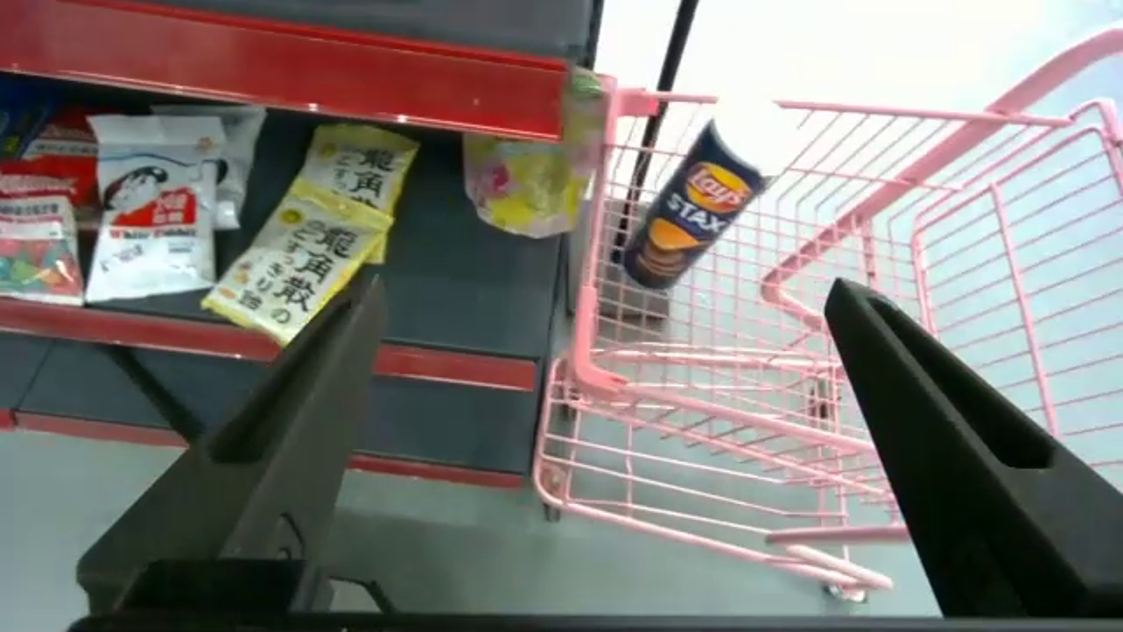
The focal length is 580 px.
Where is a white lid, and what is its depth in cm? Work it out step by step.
Location: (755, 130)
Endpoints: (716, 105), (789, 152)
Size in pixels = sqrt((789 - 716)**2 + (152 - 105)**2) = 87 px
Real size ~ 6.3 cm
Distance = focal length * real size / size in pixels = 580 * 6.3 / 87 = 42.0 cm
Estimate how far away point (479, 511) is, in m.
1.06
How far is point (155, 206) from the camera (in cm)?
64.8
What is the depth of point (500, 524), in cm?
105.7
